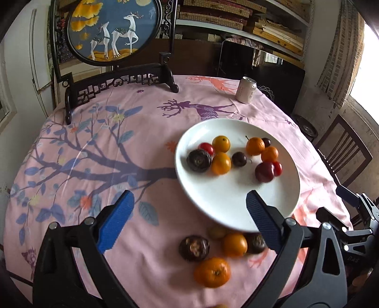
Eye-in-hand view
Q1. I'd like to know which is nearer the camera: the pink tablecloth at <99, 166> or the dark fruit at <194, 247>.
A1. the dark fruit

Q2. Guess how far the yellow-orange fruit at <220, 163> is from the lens. Measure in cm.
A2. 23.3 cm

Q3. In three-dimensional space, how far apart are the pink tablecloth at <99, 166> and the plate at <236, 208> (cm)?
A3. 25.6 cm

